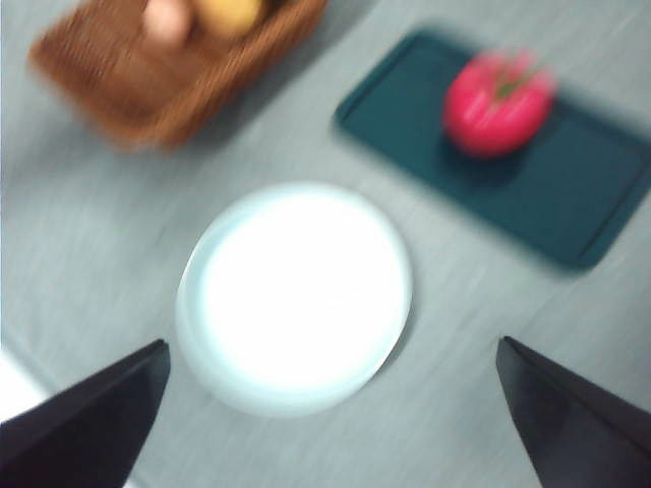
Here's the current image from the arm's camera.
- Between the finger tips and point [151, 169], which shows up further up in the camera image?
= point [151, 169]
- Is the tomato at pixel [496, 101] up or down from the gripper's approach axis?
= up
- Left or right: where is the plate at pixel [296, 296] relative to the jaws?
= left
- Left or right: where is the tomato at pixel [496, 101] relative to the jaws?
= right
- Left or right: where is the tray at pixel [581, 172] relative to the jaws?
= right
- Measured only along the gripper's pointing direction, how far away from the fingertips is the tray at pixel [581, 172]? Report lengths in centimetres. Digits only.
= 28.4
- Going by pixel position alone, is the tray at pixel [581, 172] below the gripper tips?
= no
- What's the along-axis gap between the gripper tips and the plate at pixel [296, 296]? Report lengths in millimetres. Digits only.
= 235
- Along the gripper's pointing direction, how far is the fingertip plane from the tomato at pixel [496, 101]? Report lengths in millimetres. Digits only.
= 274
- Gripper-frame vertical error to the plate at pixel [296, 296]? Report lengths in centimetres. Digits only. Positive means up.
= -10.8
